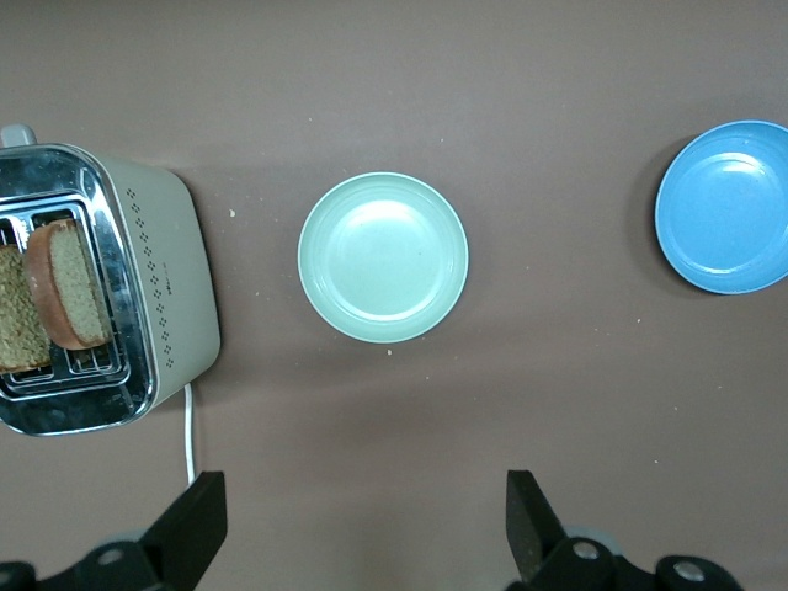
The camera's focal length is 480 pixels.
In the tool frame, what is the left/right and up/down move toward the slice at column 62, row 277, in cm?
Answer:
left: 24.9 cm, up: 6.2 cm
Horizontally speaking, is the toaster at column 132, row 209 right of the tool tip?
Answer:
no
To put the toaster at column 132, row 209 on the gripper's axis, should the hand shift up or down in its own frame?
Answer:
up
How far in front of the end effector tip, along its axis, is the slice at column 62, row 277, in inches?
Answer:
8.1 in
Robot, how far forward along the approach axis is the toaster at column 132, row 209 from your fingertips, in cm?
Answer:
26.6 cm
